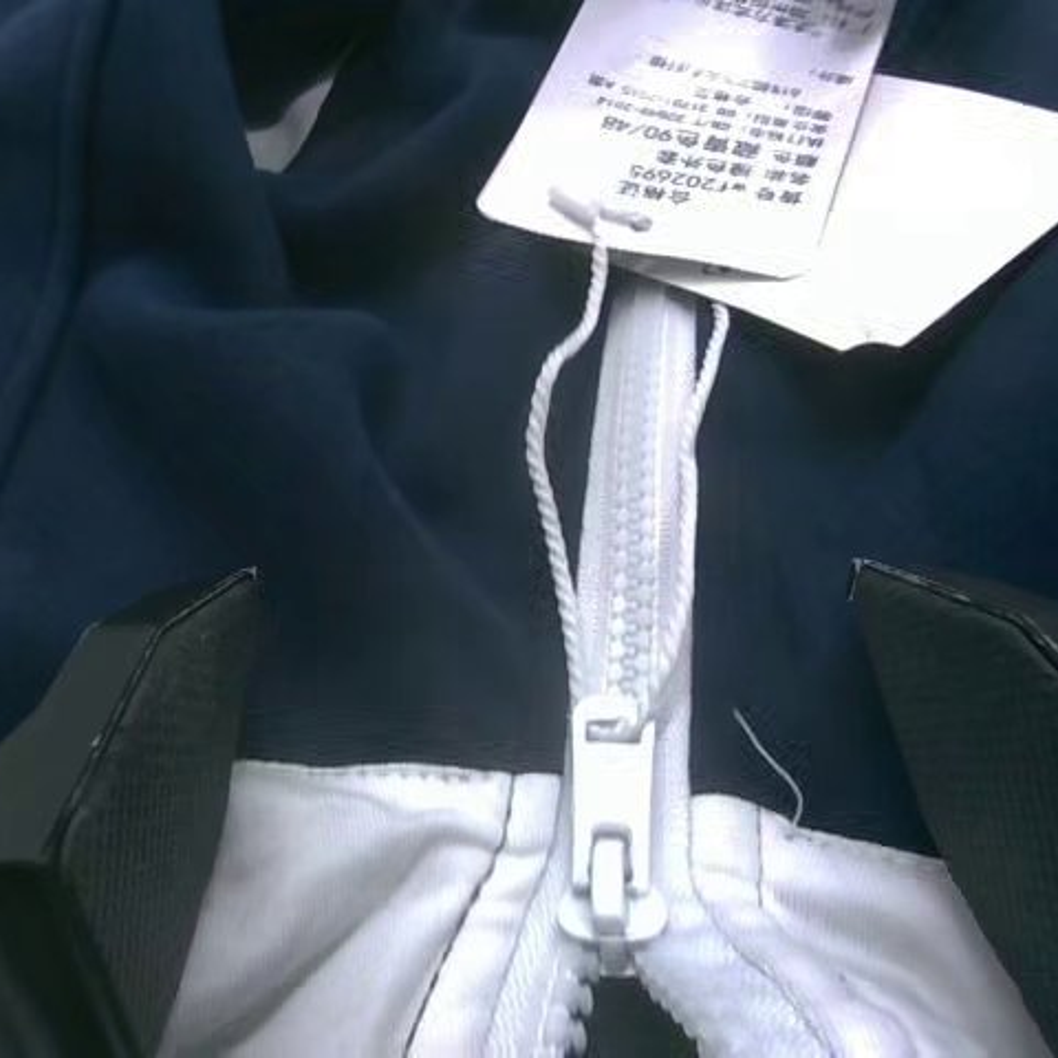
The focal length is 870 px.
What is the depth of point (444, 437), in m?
0.111
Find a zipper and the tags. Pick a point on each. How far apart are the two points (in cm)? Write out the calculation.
Zipper: at (635, 552), depth: about 10.6 cm
Tags: at (724, 133), depth: about 13.0 cm
Offset across the image: about 6.5 cm
Depth offset = 13.0 - 10.6 = 2.4 cm
Straight-line distance = sqrt(offset across the image^2 + depth offset^2) = sqrt(6.5^2 + 2.4^2) = 6.9 cm
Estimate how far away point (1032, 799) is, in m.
0.073
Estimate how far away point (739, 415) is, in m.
0.113
